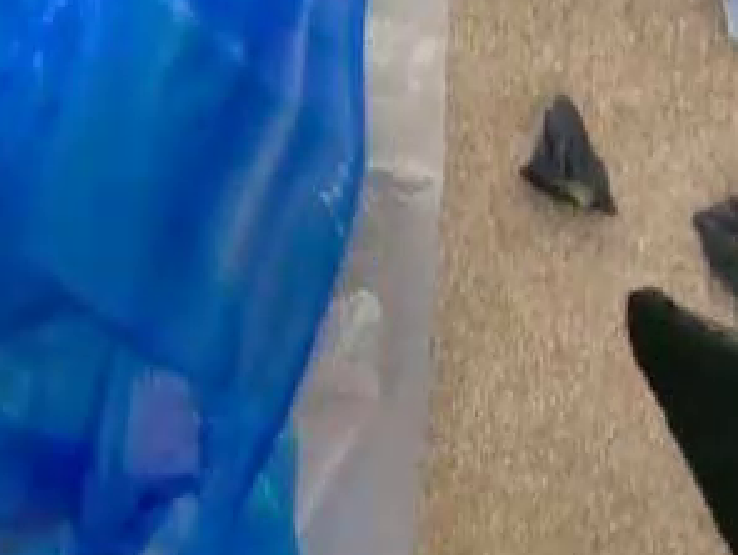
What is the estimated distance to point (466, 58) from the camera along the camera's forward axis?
0.494 meters

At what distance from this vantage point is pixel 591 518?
0.397 m

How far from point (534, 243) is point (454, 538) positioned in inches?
5.19

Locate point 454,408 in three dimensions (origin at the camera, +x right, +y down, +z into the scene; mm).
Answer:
(39, 48, 408)

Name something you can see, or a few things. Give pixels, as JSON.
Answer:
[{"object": "blue strip", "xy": [16, 148]}]

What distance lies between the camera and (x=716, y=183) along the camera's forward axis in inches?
18.90

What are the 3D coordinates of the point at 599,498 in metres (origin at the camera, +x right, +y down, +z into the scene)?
(0.104, 0.077, 0.401)

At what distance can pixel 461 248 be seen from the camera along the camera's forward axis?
0.444 meters

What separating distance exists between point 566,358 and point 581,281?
0.118 ft

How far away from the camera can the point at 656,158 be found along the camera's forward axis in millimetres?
482

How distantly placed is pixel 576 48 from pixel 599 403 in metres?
0.170

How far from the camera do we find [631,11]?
1.708ft

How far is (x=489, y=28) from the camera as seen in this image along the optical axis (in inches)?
19.89

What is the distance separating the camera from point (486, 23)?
0.506 metres

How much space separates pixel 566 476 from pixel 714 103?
199 mm
